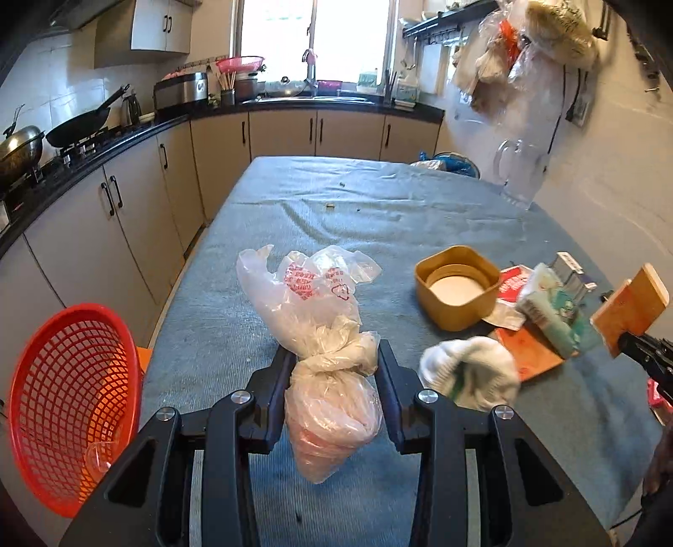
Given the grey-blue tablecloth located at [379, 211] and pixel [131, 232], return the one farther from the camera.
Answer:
pixel [131, 232]
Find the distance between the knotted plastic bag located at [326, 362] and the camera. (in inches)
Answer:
3.8
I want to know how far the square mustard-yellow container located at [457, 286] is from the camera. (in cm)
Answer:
21.2
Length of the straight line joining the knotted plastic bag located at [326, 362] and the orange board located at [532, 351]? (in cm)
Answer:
17.4
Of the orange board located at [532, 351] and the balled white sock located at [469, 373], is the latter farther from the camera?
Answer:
No.
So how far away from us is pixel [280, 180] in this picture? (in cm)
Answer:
39.5
